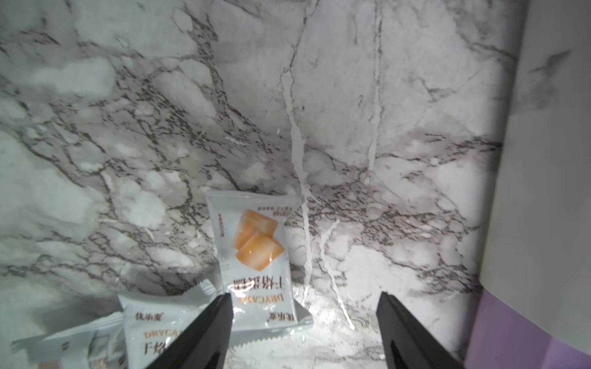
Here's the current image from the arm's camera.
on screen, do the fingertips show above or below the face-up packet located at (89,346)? above
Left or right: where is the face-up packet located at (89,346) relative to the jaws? left
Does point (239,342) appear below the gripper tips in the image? yes
